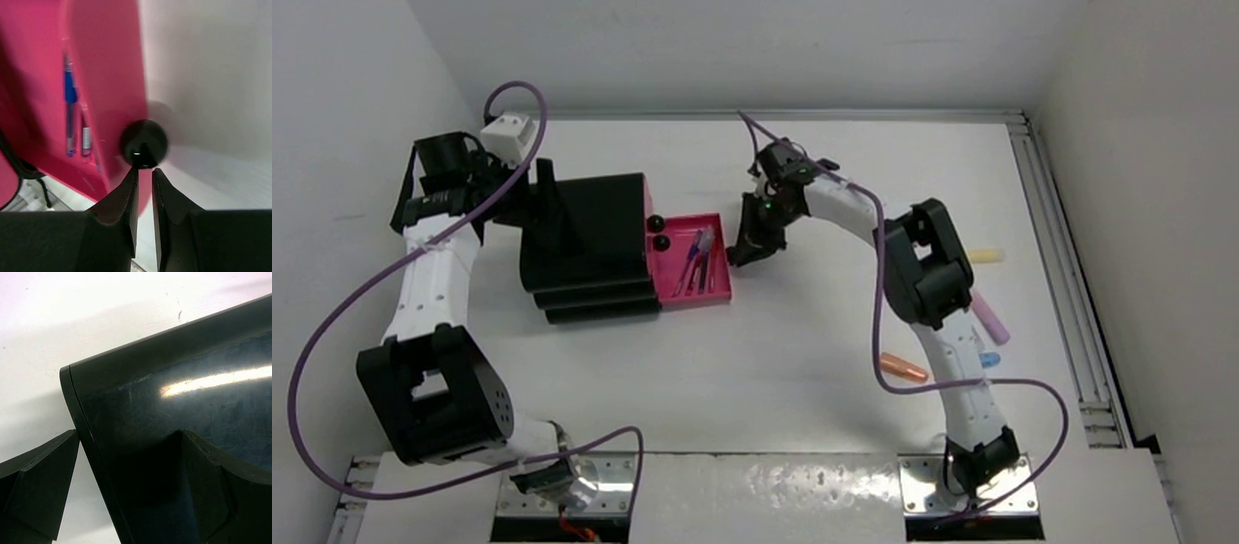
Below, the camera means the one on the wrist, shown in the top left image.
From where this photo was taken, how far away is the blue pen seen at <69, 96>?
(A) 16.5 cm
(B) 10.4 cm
A

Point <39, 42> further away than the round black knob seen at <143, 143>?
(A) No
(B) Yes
B

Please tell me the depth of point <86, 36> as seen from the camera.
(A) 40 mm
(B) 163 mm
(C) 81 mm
C

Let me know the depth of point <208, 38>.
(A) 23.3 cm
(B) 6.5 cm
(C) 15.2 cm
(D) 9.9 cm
D

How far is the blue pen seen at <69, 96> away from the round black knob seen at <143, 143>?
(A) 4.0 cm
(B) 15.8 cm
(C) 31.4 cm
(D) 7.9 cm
D

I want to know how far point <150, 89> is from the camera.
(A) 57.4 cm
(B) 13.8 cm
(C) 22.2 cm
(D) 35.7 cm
B

